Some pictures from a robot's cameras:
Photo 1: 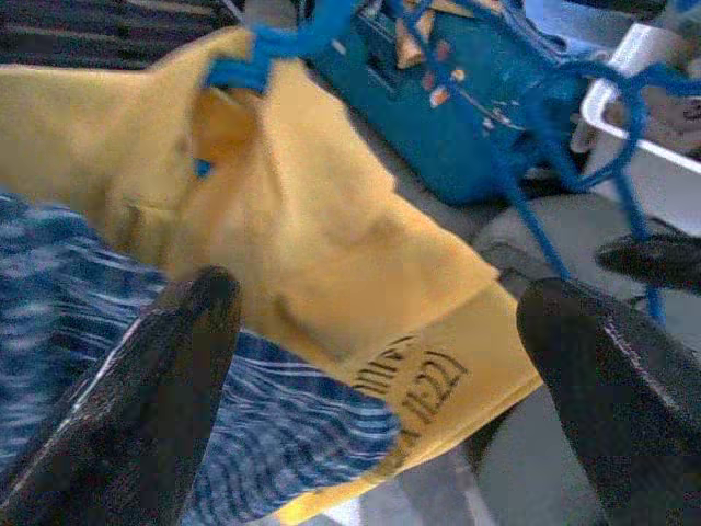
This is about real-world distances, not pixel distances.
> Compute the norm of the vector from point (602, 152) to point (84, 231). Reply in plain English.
Point (84, 231) lies at a distance from point (602, 152) of about 76.8 cm.
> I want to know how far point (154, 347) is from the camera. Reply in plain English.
In this image, the depth of point (154, 347) is roughly 6.6 cm.
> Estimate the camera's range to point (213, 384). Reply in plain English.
The depth of point (213, 384) is 8.6 cm.
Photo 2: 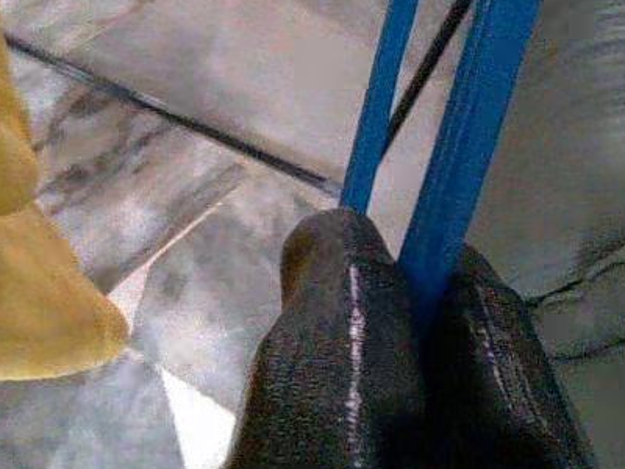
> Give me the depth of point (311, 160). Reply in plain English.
Point (311, 160) is at a depth of 90.9 cm.
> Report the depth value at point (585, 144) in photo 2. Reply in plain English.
Point (585, 144) in photo 2 is at a depth of 51.9 cm.
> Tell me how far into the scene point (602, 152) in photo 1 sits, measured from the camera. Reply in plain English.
Relative to the camera, point (602, 152) in photo 1 sits at a depth of 71.1 cm.
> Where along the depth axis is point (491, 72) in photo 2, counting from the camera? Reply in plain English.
The scene depth at point (491, 72) in photo 2 is 6.9 cm.
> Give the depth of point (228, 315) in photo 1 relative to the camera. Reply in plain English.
The camera sees point (228, 315) in photo 1 at a depth of 9.2 cm.
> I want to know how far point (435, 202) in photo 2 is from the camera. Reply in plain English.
In camera coordinates, point (435, 202) in photo 2 has a depth of 7.4 cm.
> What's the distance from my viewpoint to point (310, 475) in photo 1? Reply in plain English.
Point (310, 475) in photo 1 lies at roughly 24.7 cm from the camera.
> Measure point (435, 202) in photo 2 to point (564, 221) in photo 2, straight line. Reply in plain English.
Going straight from point (435, 202) in photo 2 to point (564, 221) in photo 2 covers 47.3 cm.
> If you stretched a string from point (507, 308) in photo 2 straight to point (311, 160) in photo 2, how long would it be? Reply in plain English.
The distance from point (507, 308) in photo 2 to point (311, 160) in photo 2 is 84.6 cm.
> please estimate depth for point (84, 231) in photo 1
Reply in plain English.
The camera sees point (84, 231) in photo 1 at a depth of 13.7 cm.
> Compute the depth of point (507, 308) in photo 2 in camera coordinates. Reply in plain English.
Seen from the camera, point (507, 308) in photo 2 lies at a depth of 7.1 cm.
